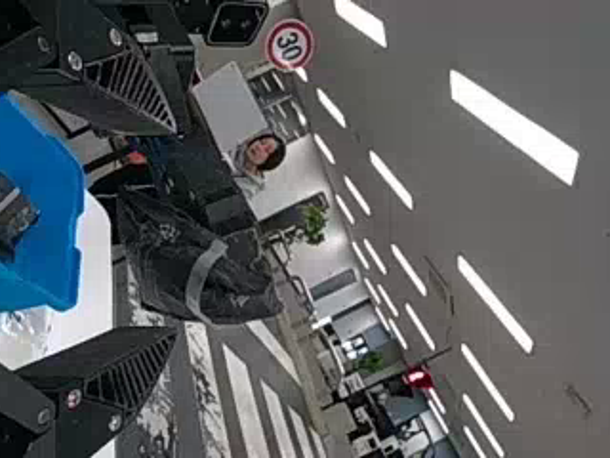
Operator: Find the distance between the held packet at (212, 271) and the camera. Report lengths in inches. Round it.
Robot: Approximately 8 inches.
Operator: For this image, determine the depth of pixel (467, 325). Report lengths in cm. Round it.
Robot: Approximately 577 centimetres.
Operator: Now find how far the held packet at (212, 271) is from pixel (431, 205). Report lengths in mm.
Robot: Approximately 5053 millimetres.
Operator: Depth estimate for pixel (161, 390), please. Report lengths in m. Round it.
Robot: Approximately 2.38 metres.
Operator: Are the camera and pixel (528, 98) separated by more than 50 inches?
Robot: Yes.
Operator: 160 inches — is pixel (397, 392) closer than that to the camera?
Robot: No.
